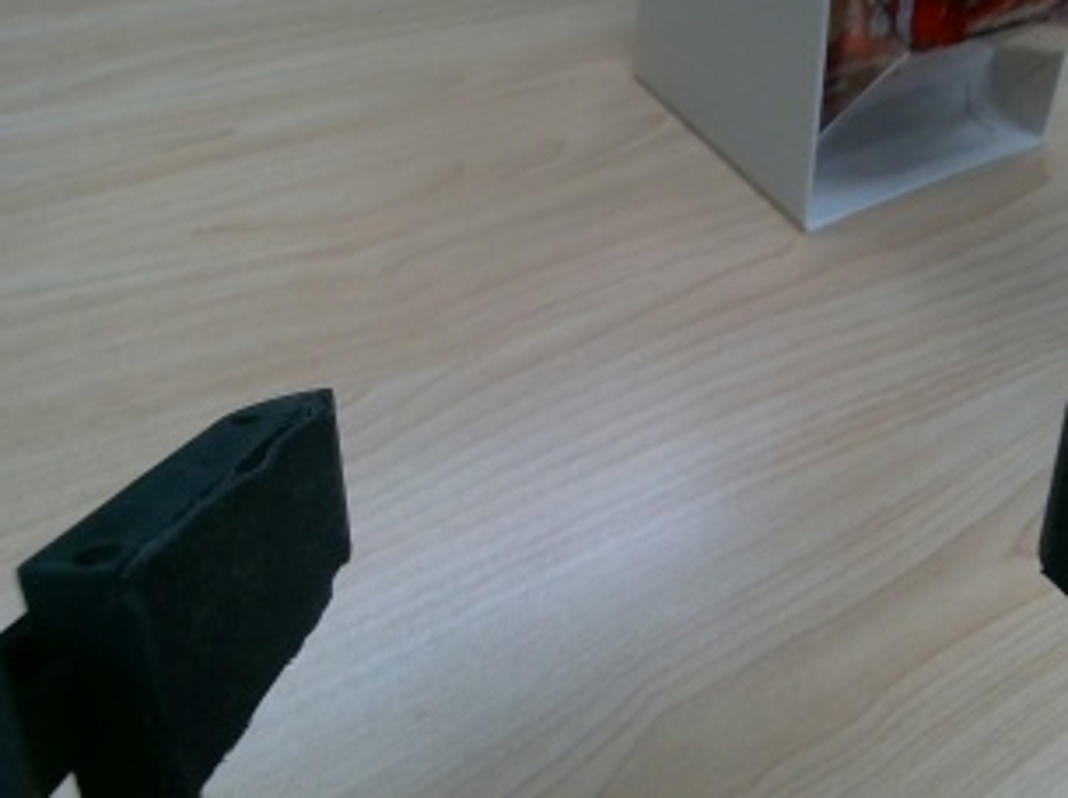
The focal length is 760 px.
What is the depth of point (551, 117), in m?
0.326
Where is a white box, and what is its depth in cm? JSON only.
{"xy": [737, 12], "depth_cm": 27.1}
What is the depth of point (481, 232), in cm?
27.5
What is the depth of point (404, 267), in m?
0.261
